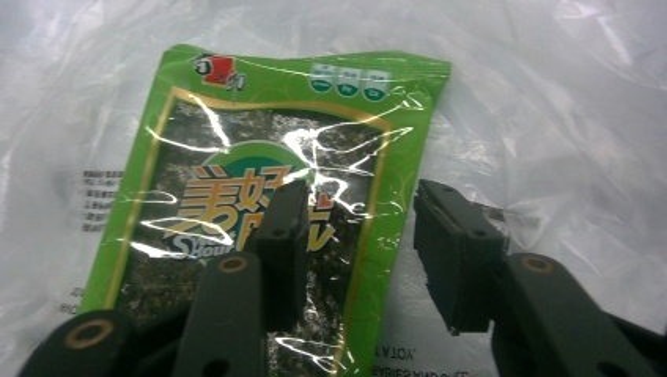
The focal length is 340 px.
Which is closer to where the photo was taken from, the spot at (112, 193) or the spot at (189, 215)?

spot at (189, 215)

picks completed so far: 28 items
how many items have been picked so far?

28 items

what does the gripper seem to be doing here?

reaching to pick up a packet

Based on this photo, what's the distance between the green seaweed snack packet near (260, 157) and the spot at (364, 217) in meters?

0.043

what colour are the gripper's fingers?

black

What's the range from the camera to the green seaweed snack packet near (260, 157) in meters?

0.125

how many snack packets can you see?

there is one snack packet.

